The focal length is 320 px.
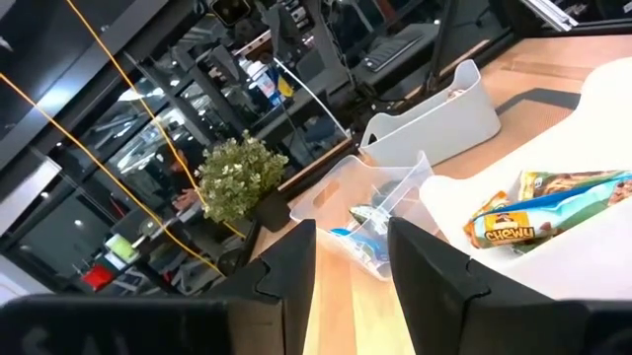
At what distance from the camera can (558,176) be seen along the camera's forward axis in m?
0.271

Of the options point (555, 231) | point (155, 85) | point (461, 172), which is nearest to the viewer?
point (555, 231)

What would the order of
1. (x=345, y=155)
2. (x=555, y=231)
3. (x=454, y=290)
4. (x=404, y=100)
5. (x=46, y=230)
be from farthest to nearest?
1. (x=46, y=230)
2. (x=345, y=155)
3. (x=404, y=100)
4. (x=555, y=231)
5. (x=454, y=290)

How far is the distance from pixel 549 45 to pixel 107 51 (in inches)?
110.19

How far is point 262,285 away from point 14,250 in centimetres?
413.9

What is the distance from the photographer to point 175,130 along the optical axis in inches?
112.73

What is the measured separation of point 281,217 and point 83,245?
3.321 metres

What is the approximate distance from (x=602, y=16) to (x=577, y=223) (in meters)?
0.643

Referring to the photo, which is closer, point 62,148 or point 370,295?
point 370,295

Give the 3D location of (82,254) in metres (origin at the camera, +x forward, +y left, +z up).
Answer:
(3.117, 2.331, -0.730)

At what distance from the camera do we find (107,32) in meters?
2.329

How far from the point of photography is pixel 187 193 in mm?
2754

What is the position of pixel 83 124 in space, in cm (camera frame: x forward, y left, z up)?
(270.5, 201.4, 48.1)

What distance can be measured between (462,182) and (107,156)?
128.58 inches

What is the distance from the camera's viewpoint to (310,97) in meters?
1.086

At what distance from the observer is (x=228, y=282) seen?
6.5 cm

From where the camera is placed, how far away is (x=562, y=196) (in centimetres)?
24.4

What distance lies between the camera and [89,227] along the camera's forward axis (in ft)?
10.085

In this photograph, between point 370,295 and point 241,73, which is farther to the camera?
point 241,73

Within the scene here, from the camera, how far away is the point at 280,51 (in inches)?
16.84

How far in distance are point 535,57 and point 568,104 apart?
0.216m

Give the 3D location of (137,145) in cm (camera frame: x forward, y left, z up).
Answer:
(285.9, 163.1, 32.0)

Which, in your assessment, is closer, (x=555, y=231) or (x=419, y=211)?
(x=555, y=231)
